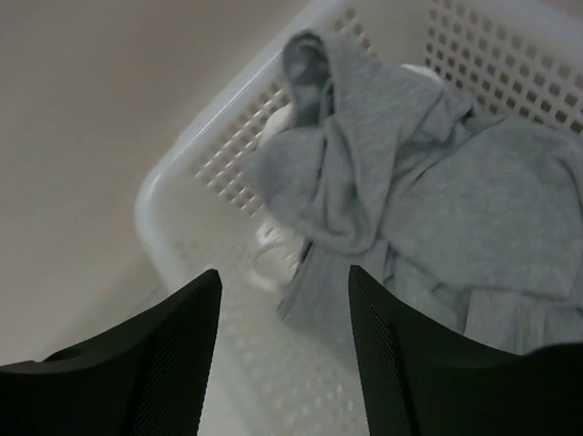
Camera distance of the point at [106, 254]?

12.8 in, roughly.

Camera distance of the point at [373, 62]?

10.3 in, roughly.

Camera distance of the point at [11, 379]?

1.7 in, roughly.

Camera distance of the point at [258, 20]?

10.1 in, roughly.

